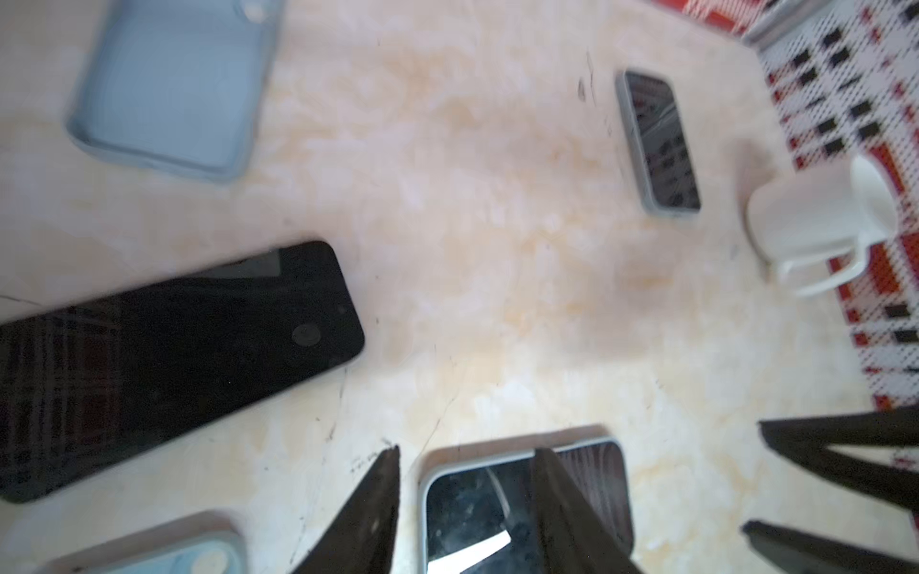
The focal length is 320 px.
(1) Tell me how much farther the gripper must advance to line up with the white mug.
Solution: 9.6 inches
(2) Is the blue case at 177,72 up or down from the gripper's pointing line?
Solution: Up
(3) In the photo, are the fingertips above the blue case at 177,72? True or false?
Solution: False
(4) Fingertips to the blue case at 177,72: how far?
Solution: 9.7 inches
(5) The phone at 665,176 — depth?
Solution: 12.5 inches
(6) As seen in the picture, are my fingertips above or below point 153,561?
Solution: Above
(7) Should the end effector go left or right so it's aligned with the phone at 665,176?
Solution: Right
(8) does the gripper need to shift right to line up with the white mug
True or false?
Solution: True
